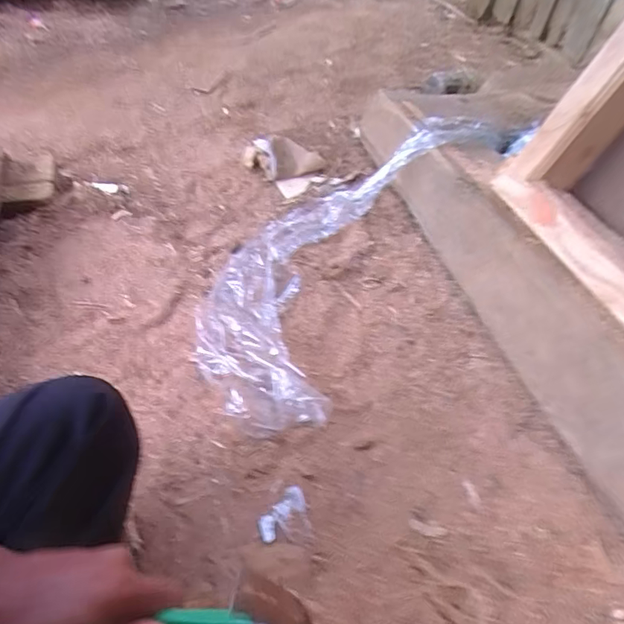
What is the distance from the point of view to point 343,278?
0.819m

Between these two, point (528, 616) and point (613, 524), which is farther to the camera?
point (613, 524)

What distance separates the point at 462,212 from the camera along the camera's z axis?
0.779 metres

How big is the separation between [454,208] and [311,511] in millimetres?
540

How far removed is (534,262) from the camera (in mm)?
681

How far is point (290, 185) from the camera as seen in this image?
3.215ft

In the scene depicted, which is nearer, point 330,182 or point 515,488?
point 515,488

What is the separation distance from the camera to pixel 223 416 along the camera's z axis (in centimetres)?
63.1

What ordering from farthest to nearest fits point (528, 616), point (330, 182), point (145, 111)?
point (145, 111), point (330, 182), point (528, 616)

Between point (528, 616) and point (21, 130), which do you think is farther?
point (21, 130)

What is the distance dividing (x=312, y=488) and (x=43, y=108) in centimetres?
112.2

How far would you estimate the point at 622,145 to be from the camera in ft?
2.161

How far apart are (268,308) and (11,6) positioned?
130.0 centimetres

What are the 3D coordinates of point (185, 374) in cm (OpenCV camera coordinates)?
(-18.5, 9.1, 67.8)

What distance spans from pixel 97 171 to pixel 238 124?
0.351 m

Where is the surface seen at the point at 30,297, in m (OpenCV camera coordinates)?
(-0.447, -0.023, 0.734)

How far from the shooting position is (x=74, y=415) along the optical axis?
0.411 meters

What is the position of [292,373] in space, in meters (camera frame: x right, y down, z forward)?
(-0.028, 0.088, 0.663)

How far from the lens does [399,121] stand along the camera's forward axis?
98.6 centimetres

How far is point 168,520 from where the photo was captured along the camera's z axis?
55.0cm

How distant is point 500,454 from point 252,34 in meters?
1.477

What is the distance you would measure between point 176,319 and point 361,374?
1.010ft

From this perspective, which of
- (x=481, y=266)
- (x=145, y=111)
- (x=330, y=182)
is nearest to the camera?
(x=481, y=266)
